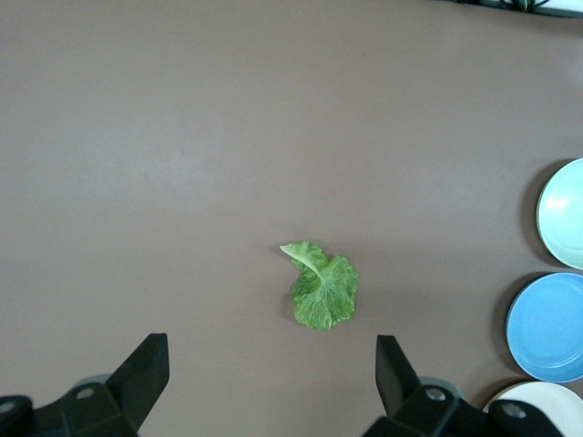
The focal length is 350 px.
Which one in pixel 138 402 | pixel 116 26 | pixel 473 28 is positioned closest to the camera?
pixel 138 402

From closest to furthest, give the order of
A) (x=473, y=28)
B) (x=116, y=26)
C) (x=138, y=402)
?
1. (x=138, y=402)
2. (x=116, y=26)
3. (x=473, y=28)

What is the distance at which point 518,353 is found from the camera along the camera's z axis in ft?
2.056

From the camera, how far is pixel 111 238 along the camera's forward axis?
58.2 cm

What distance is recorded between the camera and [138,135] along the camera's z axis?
575 millimetres

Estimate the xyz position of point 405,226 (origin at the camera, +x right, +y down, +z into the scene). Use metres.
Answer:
(0.194, 0.007, 0.614)

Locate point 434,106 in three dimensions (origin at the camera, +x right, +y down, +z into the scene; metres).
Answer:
(0.242, -0.200, 0.605)

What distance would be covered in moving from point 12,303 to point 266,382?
1.454 feet

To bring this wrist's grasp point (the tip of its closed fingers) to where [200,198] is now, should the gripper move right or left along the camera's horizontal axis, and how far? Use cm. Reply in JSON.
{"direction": "left", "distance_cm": 14.5}

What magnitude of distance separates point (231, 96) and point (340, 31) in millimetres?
212

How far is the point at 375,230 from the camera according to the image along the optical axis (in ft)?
2.006

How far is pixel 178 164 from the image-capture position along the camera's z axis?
582mm

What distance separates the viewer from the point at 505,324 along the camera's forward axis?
2.092ft

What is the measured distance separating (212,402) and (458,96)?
2.235ft

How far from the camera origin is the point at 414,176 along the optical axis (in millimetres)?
610

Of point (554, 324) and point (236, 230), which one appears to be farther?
point (554, 324)

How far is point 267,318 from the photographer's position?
609mm

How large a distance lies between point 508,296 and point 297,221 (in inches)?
16.04

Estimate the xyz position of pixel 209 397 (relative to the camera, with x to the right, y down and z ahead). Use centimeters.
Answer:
(-14.8, 30.4, 60.9)

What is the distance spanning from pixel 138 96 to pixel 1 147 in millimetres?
231

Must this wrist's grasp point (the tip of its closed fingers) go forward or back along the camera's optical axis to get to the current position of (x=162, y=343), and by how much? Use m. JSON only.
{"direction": "back", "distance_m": 0.019}

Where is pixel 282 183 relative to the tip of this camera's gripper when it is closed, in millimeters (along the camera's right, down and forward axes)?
(-9, -128, 432)

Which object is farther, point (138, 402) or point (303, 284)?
point (303, 284)

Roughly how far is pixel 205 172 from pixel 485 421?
1.788ft

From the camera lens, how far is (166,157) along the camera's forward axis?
22.83 inches

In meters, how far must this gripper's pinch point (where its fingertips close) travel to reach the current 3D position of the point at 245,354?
0.482

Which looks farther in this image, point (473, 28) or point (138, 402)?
point (473, 28)
